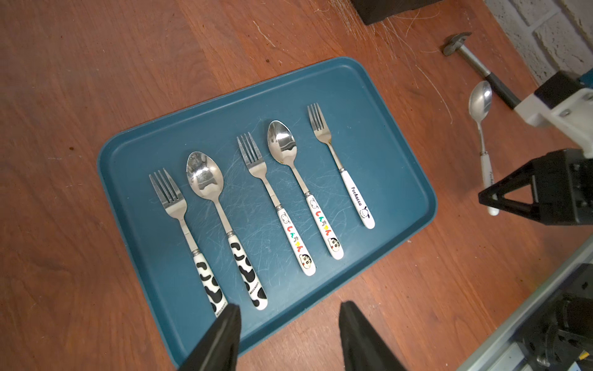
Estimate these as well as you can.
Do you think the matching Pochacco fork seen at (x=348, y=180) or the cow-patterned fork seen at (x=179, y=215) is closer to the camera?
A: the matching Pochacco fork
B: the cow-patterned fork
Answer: B
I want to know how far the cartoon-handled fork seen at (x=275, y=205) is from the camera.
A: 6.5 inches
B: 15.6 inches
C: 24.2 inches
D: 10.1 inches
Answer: D
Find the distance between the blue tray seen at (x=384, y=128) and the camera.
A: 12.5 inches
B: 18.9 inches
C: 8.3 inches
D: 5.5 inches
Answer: A
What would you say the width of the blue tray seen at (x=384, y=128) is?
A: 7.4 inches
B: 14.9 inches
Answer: B
